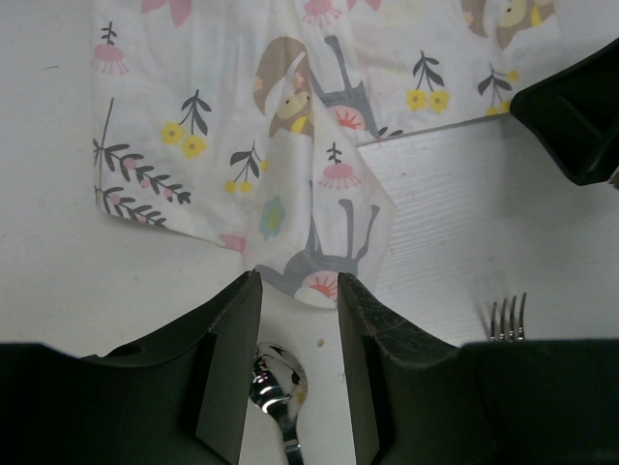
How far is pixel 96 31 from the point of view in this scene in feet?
0.79

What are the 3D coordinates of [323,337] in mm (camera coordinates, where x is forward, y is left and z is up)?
(260, -8, -68)

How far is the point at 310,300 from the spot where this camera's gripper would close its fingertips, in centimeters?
11.0

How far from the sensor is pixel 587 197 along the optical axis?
0.833ft

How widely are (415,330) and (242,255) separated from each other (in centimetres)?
18.2

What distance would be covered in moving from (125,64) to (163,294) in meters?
0.15

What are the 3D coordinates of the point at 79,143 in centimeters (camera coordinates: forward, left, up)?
(24.7, 15.3, 6.2)

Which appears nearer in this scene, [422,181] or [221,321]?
[221,321]

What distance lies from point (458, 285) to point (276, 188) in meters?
0.14

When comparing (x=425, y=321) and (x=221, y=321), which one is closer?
(x=221, y=321)

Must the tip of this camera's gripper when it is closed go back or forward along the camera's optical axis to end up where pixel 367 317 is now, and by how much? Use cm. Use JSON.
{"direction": "back", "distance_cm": 5.4}

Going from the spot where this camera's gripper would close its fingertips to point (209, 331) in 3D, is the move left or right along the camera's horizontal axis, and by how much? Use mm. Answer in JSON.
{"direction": "left", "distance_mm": 18}

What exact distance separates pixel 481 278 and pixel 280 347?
0.474 feet

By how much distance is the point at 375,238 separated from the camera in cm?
25.5

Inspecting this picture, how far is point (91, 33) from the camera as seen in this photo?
0.24 meters

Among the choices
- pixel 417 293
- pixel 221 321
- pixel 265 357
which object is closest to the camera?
pixel 221 321

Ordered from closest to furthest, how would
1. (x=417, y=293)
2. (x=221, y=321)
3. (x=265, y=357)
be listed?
(x=221, y=321)
(x=265, y=357)
(x=417, y=293)

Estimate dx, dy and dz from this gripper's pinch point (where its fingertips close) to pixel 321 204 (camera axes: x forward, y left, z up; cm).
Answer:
(10.3, -1.2, 3.8)

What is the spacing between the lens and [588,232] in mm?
256

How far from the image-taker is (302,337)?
0.26 meters

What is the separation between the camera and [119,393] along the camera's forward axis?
4.8 cm

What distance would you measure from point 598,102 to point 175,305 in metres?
0.27

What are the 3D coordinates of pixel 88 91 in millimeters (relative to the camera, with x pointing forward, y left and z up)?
(244, 146, 95)

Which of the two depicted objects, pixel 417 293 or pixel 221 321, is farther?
pixel 417 293

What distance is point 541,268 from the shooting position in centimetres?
25.8

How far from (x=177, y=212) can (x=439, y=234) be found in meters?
0.18

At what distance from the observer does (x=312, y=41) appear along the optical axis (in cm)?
24.2
